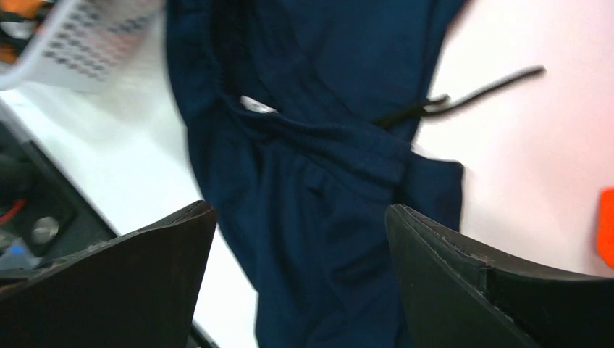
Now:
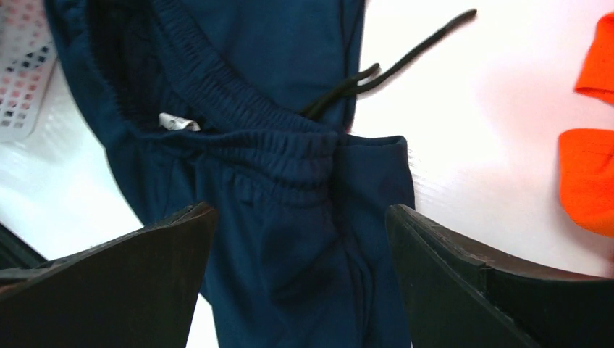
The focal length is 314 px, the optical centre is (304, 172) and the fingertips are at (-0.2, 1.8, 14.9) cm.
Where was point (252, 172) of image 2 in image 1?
[328, 163]
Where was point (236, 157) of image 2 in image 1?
[316, 148]
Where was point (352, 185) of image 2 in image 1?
[411, 195]
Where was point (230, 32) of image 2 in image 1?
[319, 40]
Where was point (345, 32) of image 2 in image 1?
[426, 63]
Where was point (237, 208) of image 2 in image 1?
[302, 195]
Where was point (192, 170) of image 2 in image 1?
[260, 154]
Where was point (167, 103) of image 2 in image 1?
[250, 88]
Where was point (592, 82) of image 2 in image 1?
out of view
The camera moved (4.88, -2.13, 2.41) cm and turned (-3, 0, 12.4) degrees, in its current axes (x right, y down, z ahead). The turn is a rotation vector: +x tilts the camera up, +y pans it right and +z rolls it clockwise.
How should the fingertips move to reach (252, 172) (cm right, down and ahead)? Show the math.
Match in image 1: (328, 163)
Lens distortion: small
Corrected for the turn = (328, 163) rotated by (3, 0, -12.4) degrees = (324, 142)
Disparity in x = 324 - 252 = 72 px
Pixels from centre = 324 - 304 = 20 px
Depth = (focal length × move right - pixels from centre × move ahead) / disparity = (314 × 4.88 - 20 × 2.41) / 72 = (1532.32 - 48.2) / 72 = 1484.12 / 72 = 20.6 cm
Right of the camera = (x - centre x) × depth / focal length = (252 - 304) × 20.6 / 314 = -3.4 cm
Down from the camera = (y - centre y) × depth / focal length = (172 - 172) × 20.6 / 314 = 0.0 cm
Offset = (right, down, depth) - fingertips = (-3.4, 0.0, 20.6) - (-0.2, 1.8, 14.9) = (-3.2, -1.8, 5.7) cm
Between the fingers? no
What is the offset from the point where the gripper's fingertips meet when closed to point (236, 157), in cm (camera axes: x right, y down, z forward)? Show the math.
Match in image 1: (316, 148)
Lens distortion: small
Corrected for the turn = (316, 148) rotated by (3, 0, -12.4) degrees = (309, 129)
Disparity in x = 309 - 236 = 73 px
Pixels from centre = 309 - 304 = 5 px
Depth = (focal length × move right - pixels from centre × move ahead) / disparity = (314 × 4.88 - 5 × 2.41) / 73 = (1532.32 - 12.05) / 73 = 1520.27 / 73 = 20.8 cm
Right of the camera = (x - centre x) × depth / focal length = (236 - 304) × 20.8 / 314 = -4.5 cm
Down from the camera = (y - centre y) × depth / focal length = (157 - 172) × 20.8 / 314 = -1.0 cm
Offset = (right, down, depth) - fingertips = (-4.5, -1.0, 20.8) - (-0.2, 1.8, 14.9) = (-4.3, -2.8, 5.9) cm
Between the fingers? no
